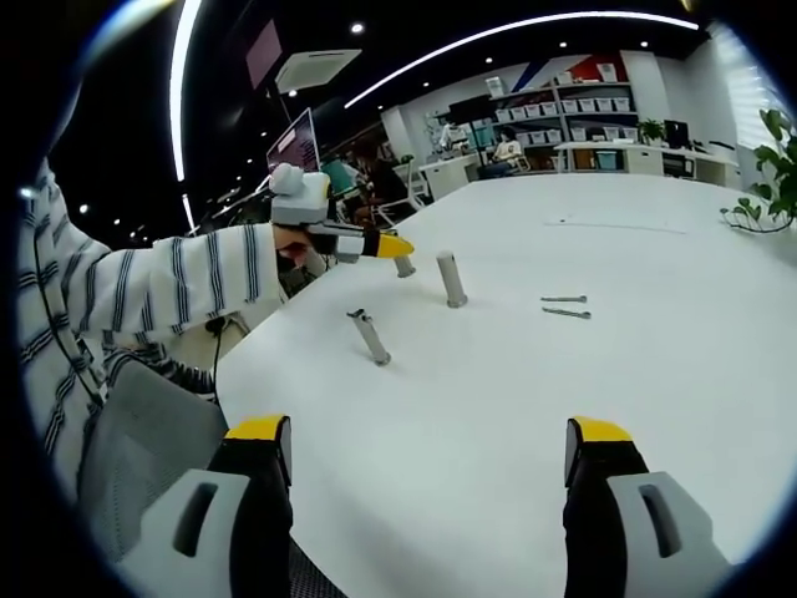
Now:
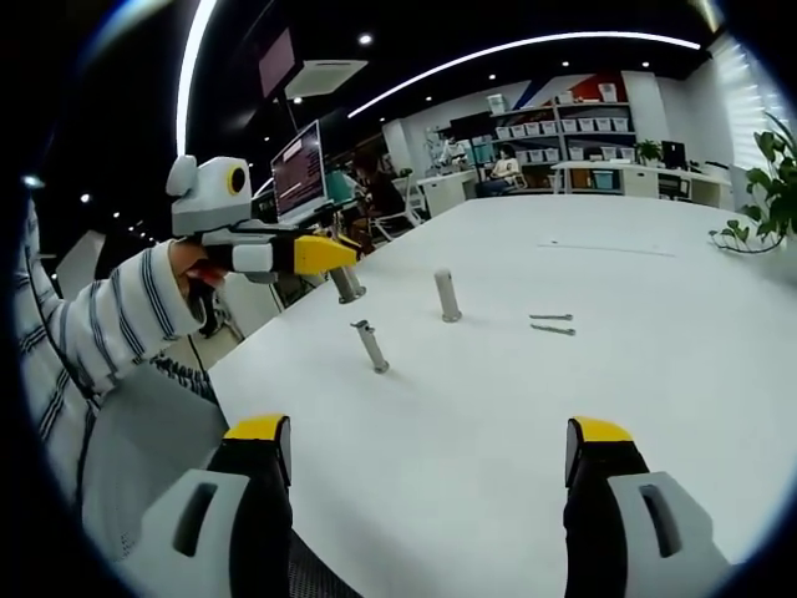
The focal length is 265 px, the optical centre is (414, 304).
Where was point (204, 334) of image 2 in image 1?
[212, 332]
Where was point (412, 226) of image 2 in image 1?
[415, 211]
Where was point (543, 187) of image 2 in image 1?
[546, 169]
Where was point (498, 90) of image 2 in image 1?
[496, 73]
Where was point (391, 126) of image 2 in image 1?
[390, 113]
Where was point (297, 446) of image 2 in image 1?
[297, 445]
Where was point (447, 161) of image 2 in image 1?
[448, 145]
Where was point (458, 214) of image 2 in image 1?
[462, 196]
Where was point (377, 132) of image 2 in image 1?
[377, 120]
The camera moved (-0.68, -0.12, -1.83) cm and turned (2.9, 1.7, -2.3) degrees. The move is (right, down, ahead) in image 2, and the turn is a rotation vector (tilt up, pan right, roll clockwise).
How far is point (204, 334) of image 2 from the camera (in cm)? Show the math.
In image 1: (212, 332)
Lens distortion: too large to triangulate
Depth by eye ≈ 279.7 cm
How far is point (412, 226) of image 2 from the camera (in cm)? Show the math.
In image 1: (415, 211)
Lens distortion: small
Without the rotation = (415, 211) rotated by (-2.9, -1.7, 2.3) degrees = (411, 226)
Parallax in x = 411 - 412 = -1 px, too small to triangulate
Depth by eye ≈ 233.0 cm
